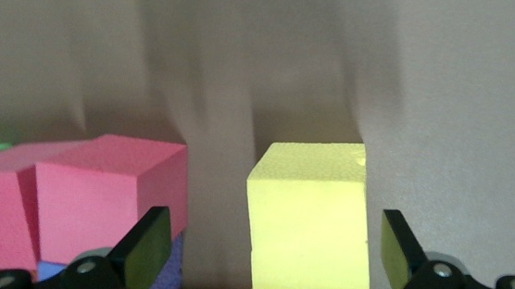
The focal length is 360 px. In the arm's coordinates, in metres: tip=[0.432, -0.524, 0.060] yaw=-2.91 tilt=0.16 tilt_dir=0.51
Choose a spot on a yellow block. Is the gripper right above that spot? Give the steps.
Yellow block: pixel (306, 187)
Where the gripper would land: (279, 220)
Gap right in the image ≈ 0.012 m
Gap up in the image ≈ 0.017 m
Image right, in the arm's axes = (cos(yaw), sin(yaw)) = (cos(-2.91), sin(-2.91)) = (-0.973, -0.230)
Image up, in the arm's axes = (-sin(yaw), cos(yaw)) = (0.230, -0.973)
Move = gap right × image right + gap up × image up = 0.012 × (-0.973, -0.230) + 0.017 × (0.230, -0.973) = (-0.008, -0.019) m
Target = tip + move = (0.432, -0.524) + (-0.008, -0.019) = (0.424, -0.543) m
Distance to move = √((-0.008)² + (-0.019)²) = 0.021 m
Lined up (within 0.02 m)? 0.021 ≥ 0.02, so no
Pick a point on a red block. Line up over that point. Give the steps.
Red block: pixel (97, 187)
Where the gripper would land: (279, 220)
Gap right in the image ≈ -0.101 m
Gap up in the image ≈ 0.009 m
Image right, in the arm's axes = (cos(yaw), sin(yaw)) = (cos(-2.91), sin(-2.91)) = (-0.973, -0.230)
Image up, in the arm's axes = (-sin(yaw), cos(yaw)) = (0.230, -0.973)
Move = gap right × image right + gap up × image up = -0.101 × (-0.973, -0.230) + 0.009 × (0.230, -0.973) = (0.100, 0.014) m
Target = tip + move = (0.432, -0.524) + (0.100, 0.014) = (0.532, -0.510) m
Distance to move = √(0.100² + 0.014²) = 0.101 m
Lined up to begin with (within 0.02 m)? 0.101 ≥ 0.02, so no
